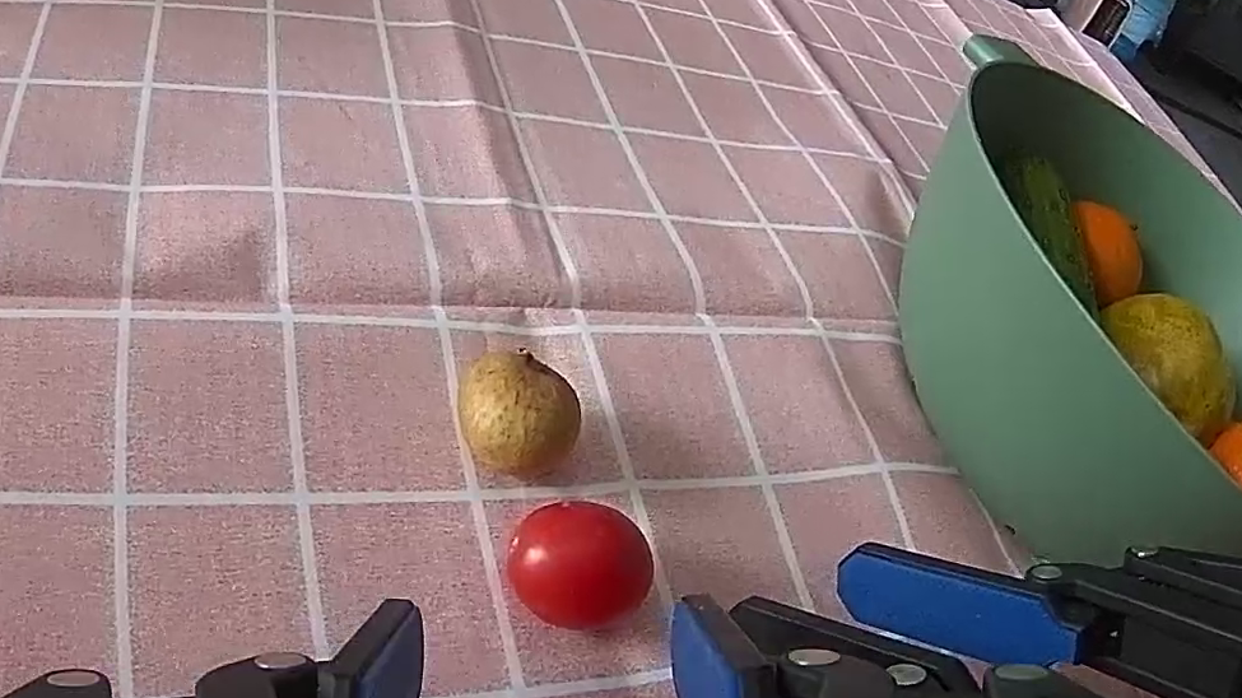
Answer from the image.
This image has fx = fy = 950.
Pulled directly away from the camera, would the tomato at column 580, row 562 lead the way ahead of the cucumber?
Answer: No
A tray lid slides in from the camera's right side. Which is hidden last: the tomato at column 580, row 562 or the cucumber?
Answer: The tomato
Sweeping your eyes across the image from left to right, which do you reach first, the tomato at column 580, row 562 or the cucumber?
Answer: The tomato
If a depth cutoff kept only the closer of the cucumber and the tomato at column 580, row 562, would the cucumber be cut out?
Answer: Yes
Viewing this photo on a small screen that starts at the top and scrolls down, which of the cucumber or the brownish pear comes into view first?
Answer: The cucumber
